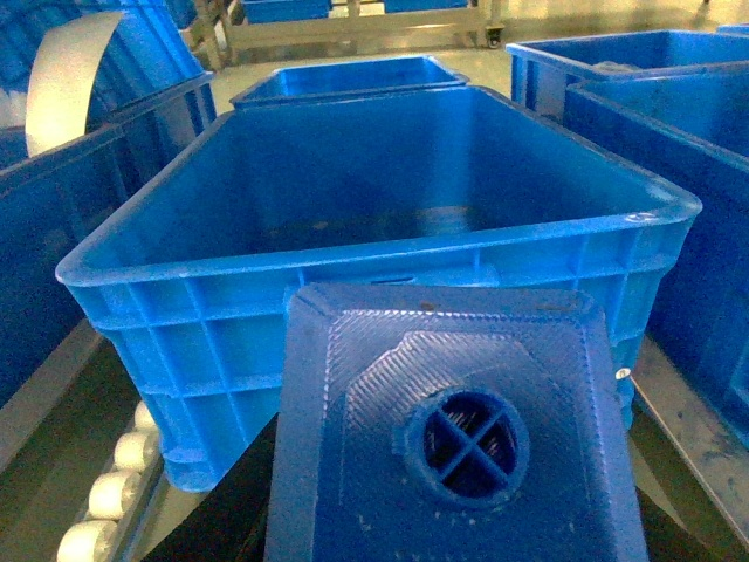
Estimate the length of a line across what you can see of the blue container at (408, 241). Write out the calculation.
Actual span ≈ 30.8 cm
Edges: (100, 332), (648, 172)
Apparent span = √((648 − 100)² + (332 − 172)²) = 571 px
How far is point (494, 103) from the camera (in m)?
0.502
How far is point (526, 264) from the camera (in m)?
0.223
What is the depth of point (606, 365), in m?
0.064
